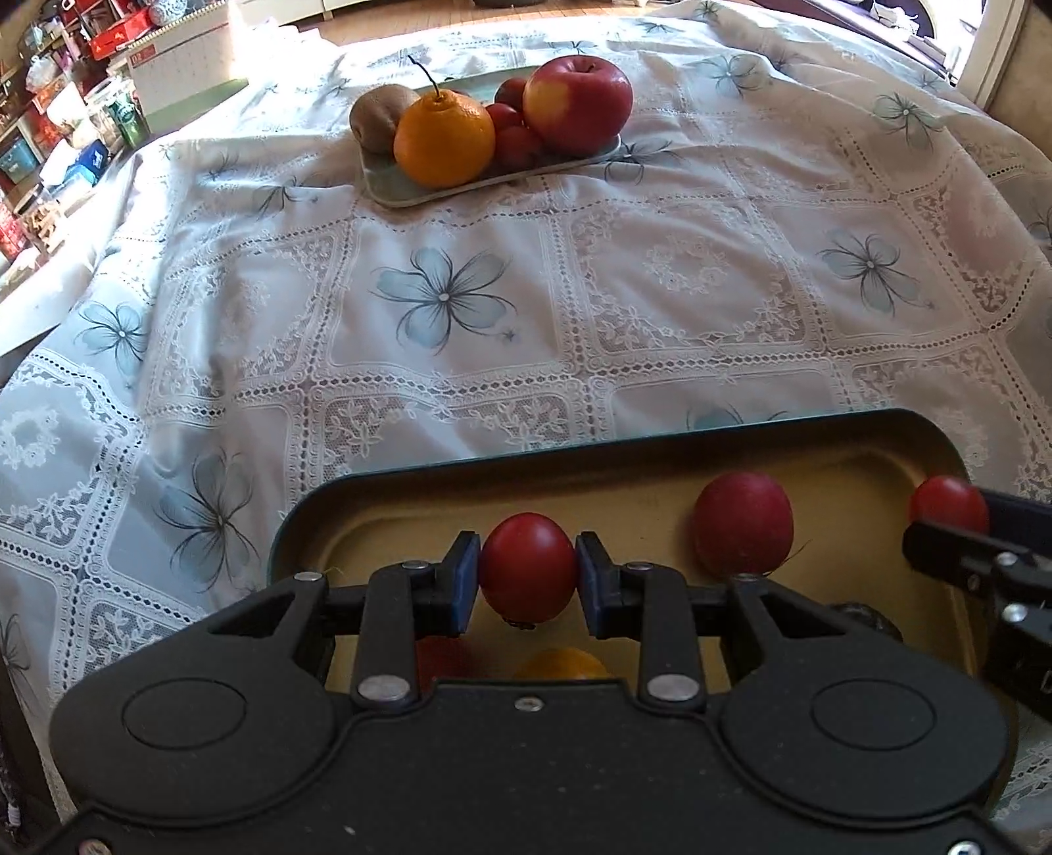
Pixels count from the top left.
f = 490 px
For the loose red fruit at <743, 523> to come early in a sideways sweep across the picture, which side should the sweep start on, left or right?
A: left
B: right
B
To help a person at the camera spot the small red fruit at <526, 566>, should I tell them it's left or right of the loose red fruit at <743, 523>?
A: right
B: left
B
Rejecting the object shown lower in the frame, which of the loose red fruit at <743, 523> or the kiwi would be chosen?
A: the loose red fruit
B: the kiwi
B
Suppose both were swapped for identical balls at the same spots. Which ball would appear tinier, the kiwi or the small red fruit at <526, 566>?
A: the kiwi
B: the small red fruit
A
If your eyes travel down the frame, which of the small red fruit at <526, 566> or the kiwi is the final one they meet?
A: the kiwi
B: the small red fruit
B
